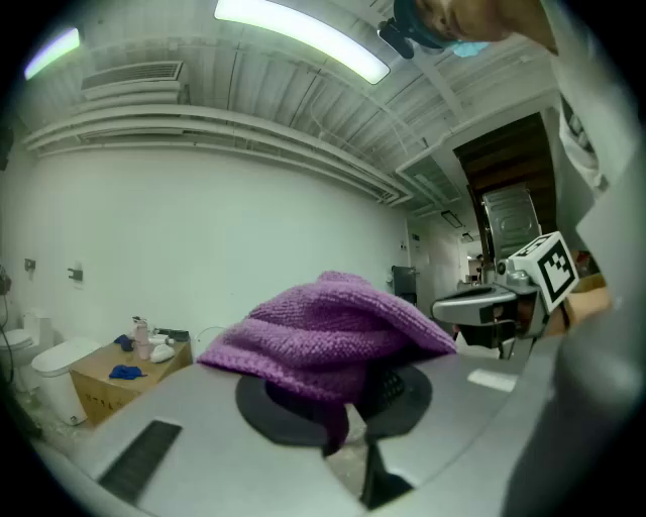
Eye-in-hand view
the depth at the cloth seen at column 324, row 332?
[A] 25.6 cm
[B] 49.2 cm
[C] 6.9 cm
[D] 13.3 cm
[C]
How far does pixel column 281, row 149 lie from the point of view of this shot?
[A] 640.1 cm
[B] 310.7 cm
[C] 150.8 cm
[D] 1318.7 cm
[C]
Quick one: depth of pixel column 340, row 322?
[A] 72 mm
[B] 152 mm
[A]
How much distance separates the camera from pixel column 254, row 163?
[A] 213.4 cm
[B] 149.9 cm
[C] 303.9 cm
[B]
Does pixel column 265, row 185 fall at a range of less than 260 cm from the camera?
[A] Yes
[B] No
[A]
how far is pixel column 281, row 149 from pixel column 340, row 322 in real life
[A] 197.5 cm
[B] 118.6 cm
[A]
